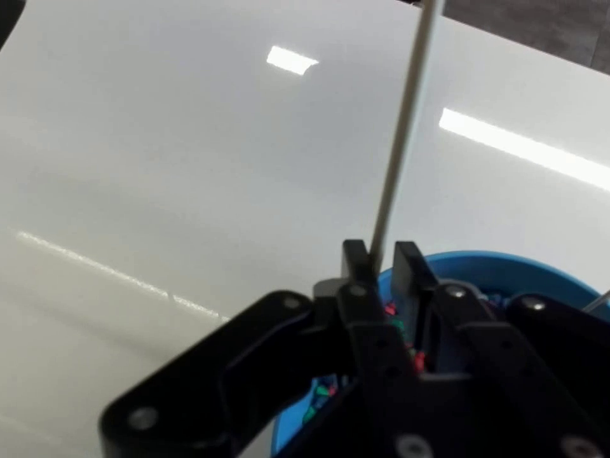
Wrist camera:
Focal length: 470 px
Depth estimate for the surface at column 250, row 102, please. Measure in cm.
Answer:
28.8 cm from the camera.
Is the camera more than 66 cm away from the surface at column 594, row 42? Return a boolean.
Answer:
True
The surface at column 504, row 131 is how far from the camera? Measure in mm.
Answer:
It's roughly 288 mm from the lens.
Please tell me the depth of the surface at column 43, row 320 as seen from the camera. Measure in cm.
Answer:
About 25.5 cm.
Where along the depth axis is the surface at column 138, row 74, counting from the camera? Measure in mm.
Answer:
Somewhere near 290 mm.
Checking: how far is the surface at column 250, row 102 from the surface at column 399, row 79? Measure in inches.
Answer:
Approximately 3.7 in.
